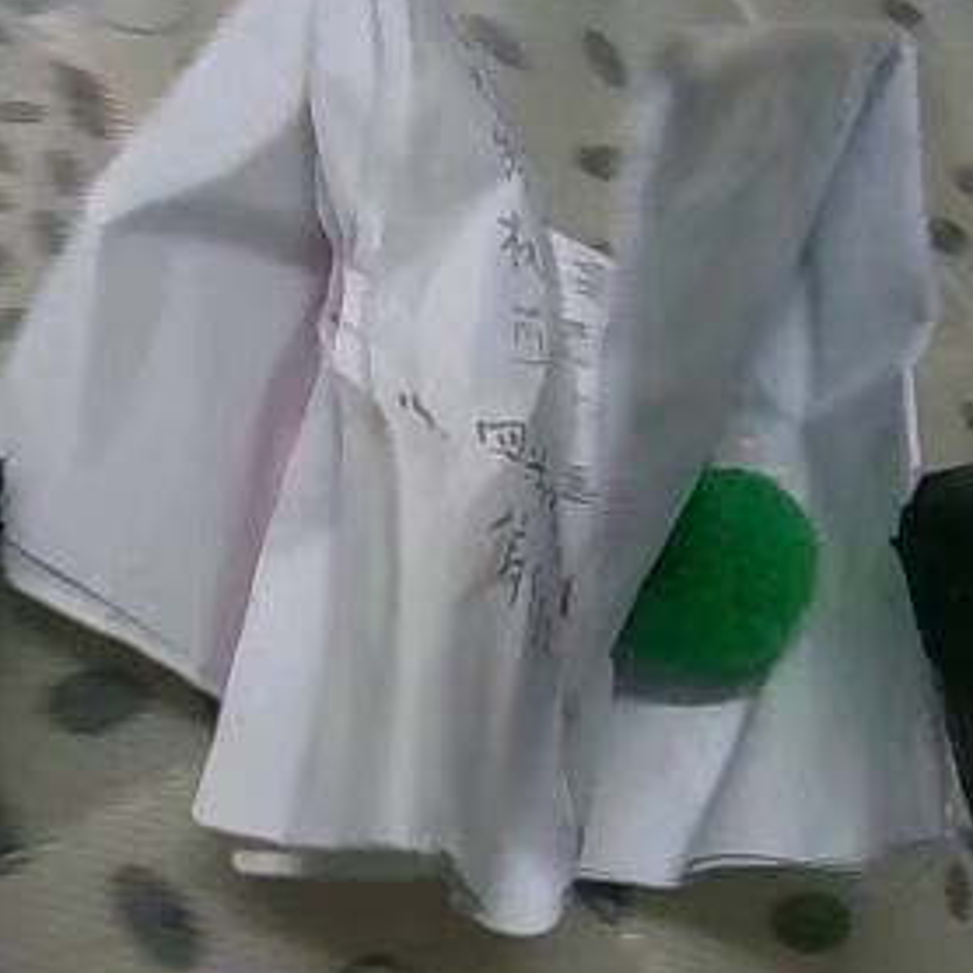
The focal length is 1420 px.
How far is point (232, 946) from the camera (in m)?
0.10
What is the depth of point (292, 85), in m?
0.11
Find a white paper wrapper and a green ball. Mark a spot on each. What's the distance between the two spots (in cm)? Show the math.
White paper wrapper: at (355, 442), depth ≈ 10.3 cm
Green ball: at (722, 607), depth ≈ 11.1 cm
Gap in the image plane ≈ 3.2 cm
Depth gap = 11.1 - 10.3 = 0.8 cm
Distance = sqrt(gap in the image plane^2 + depth gap^2) = sqrt(3.2^2 + 0.8^2) = 3.3 cm
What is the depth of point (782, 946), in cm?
12.4
